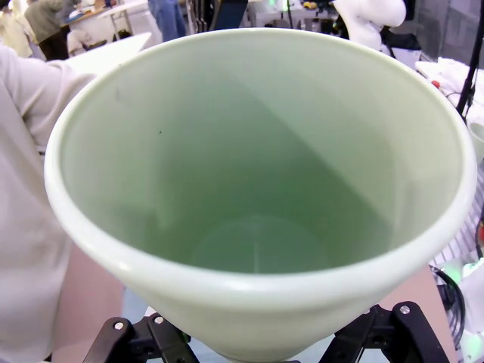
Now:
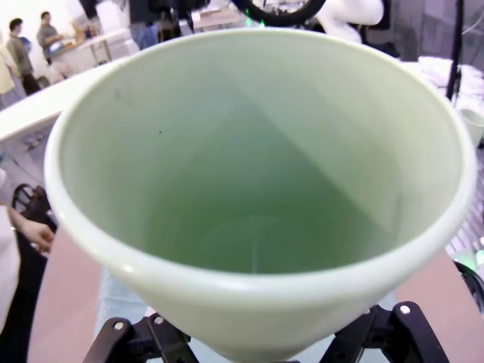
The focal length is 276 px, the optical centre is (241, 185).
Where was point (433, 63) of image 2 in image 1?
[452, 66]
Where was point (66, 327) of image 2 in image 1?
[91, 304]
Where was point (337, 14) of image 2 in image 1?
[360, 12]
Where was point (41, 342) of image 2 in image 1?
[67, 318]
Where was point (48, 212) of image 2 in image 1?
hidden
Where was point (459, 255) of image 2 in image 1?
[447, 265]
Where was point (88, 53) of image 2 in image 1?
[108, 22]
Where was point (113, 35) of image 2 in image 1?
[132, 6]
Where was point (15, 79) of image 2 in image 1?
[33, 47]
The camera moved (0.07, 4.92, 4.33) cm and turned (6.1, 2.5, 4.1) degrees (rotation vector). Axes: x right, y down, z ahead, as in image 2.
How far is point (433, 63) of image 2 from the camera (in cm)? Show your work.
In image 1: (452, 66)
Lens distortion: too large to triangulate
Depth ≈ 89.5 cm
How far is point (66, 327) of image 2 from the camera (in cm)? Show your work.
In image 1: (91, 304)
Lens distortion: too large to triangulate
Depth ≈ 28.1 cm
